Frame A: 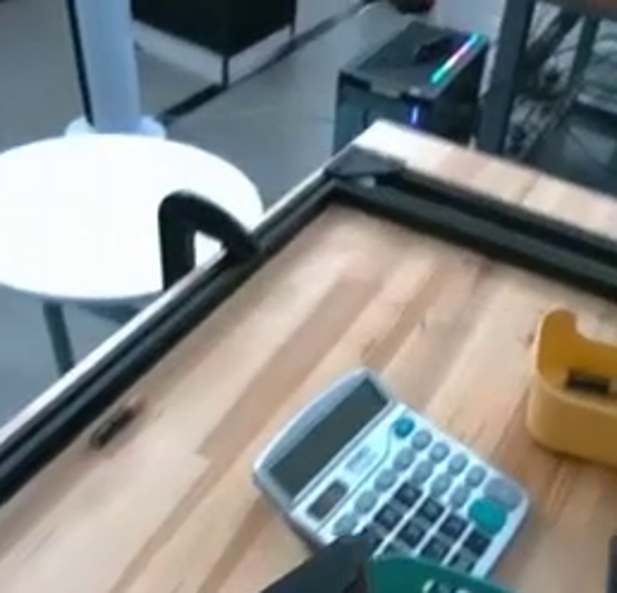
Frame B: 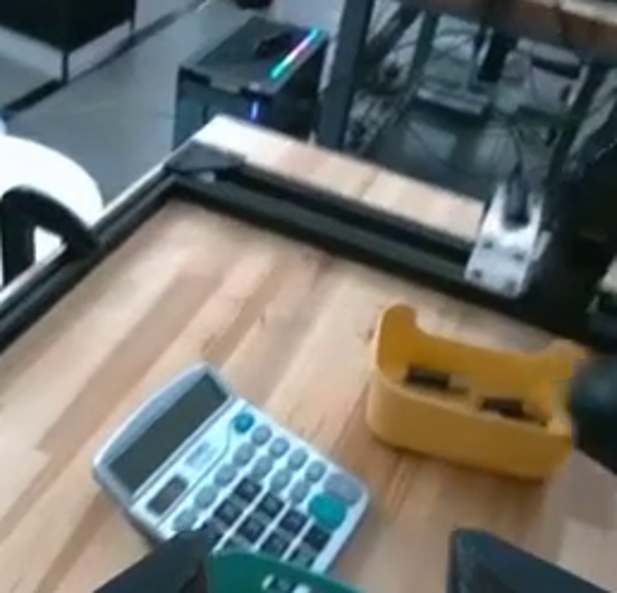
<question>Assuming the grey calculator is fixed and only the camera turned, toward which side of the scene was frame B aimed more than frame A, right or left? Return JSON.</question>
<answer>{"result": "right"}</answer>
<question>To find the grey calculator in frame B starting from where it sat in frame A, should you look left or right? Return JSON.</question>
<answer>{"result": "left"}</answer>
